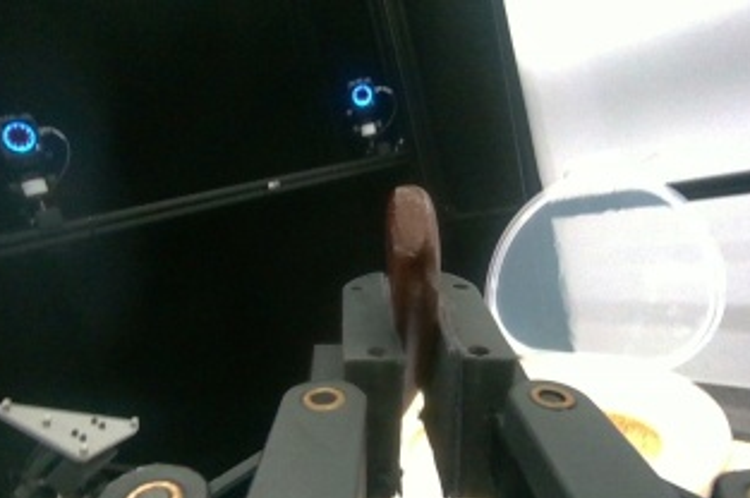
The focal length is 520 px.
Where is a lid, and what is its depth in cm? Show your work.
Position in the image: (607, 276)
Endpoints: (494, 255), (726, 280)
Apparent span = √((726 − 494)² + (280 − 255)²) = 233 px
Real span ≈ 16.1 cm
Distance = focal length × real span ÷ apparent span = 520 × 16.1 ÷ 233 = 35.9 cm
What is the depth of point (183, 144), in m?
1.24
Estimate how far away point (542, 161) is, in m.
1.80
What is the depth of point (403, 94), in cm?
160.6
